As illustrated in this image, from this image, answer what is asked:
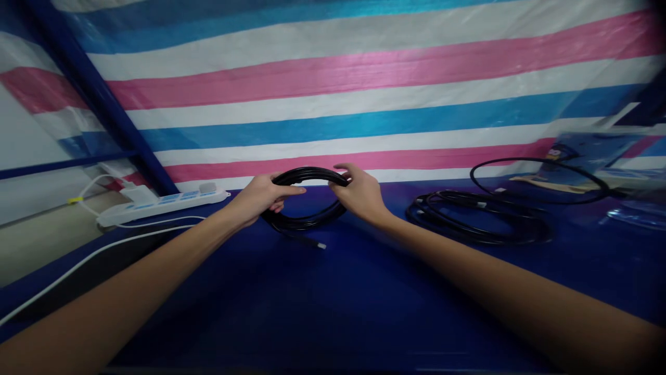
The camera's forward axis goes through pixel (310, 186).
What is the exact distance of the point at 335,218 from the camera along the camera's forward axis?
29.7 centimetres

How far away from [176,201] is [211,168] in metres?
0.17

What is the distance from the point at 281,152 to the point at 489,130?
51.3cm

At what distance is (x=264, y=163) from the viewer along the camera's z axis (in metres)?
0.49

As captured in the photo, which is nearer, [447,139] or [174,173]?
[447,139]

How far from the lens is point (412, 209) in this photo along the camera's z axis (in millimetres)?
308

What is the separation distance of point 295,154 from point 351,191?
11.28 inches

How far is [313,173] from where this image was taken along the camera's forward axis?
23.5cm

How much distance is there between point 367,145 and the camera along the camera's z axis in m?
0.44

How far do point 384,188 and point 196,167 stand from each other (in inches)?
23.62

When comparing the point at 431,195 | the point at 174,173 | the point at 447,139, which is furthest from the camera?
the point at 174,173

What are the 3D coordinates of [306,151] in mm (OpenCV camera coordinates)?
(-12, -130, 461)

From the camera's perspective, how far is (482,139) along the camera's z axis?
1.307 ft

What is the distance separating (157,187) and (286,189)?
47.7 centimetres

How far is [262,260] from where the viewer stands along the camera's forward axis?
0.26m

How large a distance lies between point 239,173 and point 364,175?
40.2cm

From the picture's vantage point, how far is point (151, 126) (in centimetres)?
41.3

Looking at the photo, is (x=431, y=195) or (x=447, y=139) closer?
(x=431, y=195)

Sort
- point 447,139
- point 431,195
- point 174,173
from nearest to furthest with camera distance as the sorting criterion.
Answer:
point 431,195, point 447,139, point 174,173

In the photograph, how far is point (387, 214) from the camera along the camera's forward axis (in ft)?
0.70

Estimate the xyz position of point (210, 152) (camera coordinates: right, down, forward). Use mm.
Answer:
(-284, -125, 460)

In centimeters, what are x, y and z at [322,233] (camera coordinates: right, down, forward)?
(1.9, 10.6, 27.5)
